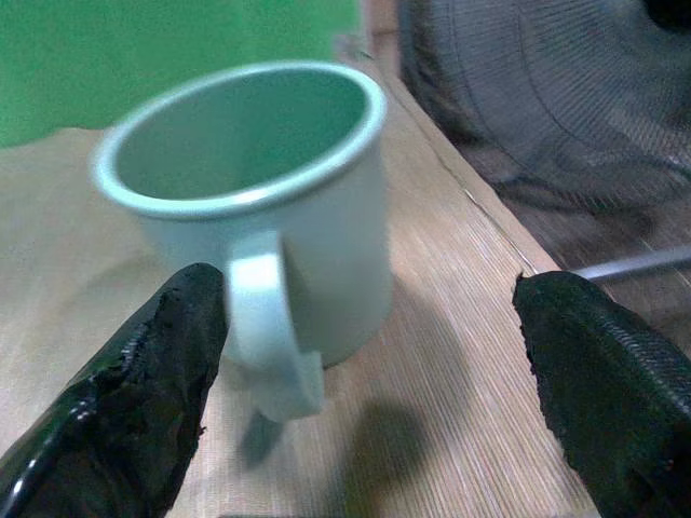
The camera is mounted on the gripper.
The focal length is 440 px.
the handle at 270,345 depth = 9 cm.
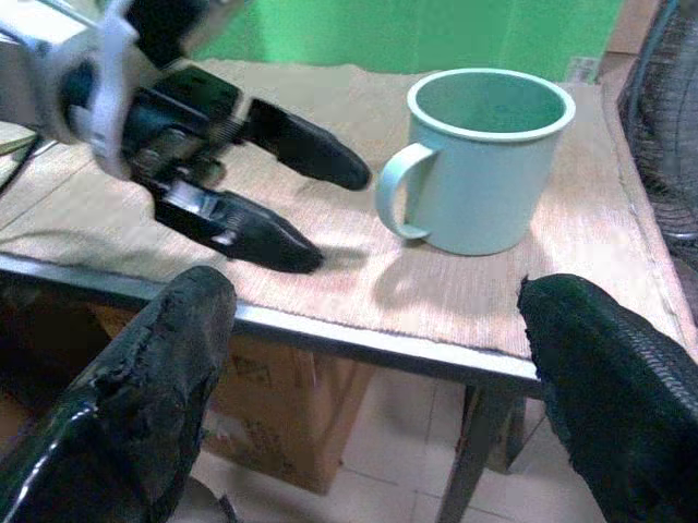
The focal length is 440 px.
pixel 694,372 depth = 6 cm.
